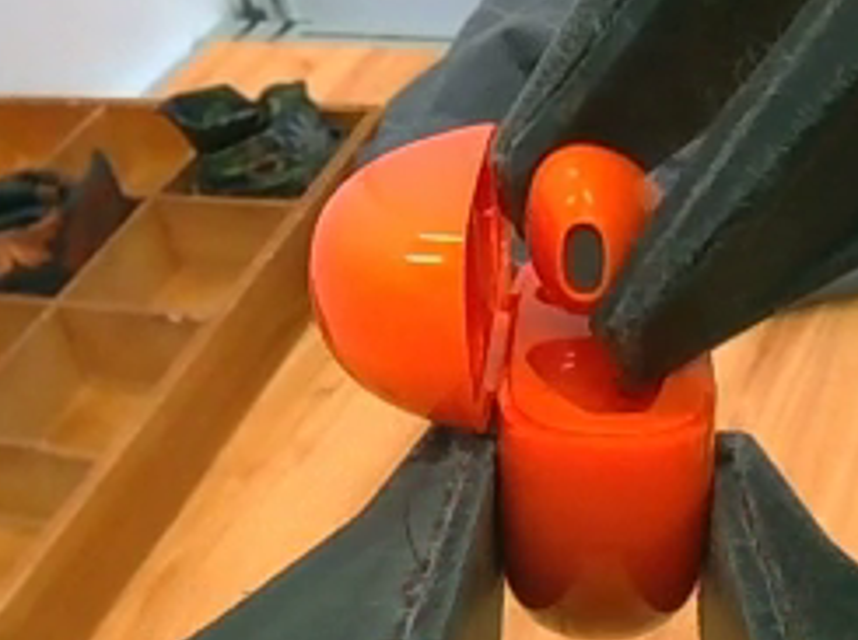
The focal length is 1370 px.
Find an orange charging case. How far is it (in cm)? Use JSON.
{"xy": [474, 337], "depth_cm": 12.3}
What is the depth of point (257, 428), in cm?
59.7
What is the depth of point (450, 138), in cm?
13.8
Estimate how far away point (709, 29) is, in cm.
12.6
